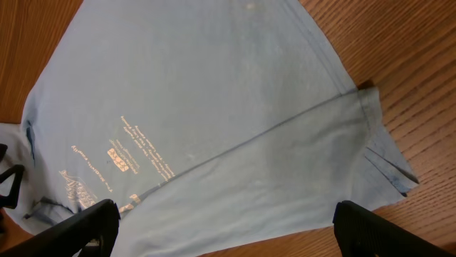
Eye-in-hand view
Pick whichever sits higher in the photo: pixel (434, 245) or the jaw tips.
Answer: the jaw tips
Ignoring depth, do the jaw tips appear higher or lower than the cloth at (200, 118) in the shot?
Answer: lower
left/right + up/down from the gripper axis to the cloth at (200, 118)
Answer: 3.2 cm left; 3.6 cm down
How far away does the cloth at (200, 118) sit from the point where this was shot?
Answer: 28.2 cm
